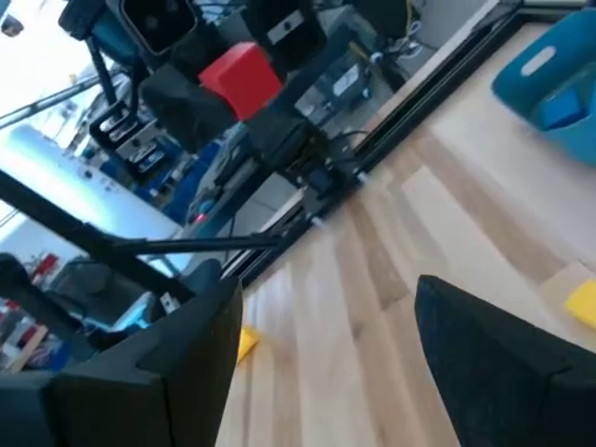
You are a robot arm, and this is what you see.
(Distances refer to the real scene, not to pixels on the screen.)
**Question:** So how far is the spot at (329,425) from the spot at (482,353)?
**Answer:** 0.360 meters.

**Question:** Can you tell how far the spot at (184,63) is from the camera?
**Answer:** 0.282 meters.

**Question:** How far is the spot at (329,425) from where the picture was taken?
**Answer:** 0.391 meters.

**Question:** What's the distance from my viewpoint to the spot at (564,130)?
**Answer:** 0.325 meters.

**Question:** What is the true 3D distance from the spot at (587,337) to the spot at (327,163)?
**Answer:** 0.466 meters.

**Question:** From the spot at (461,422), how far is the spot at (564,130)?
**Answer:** 0.323 meters.

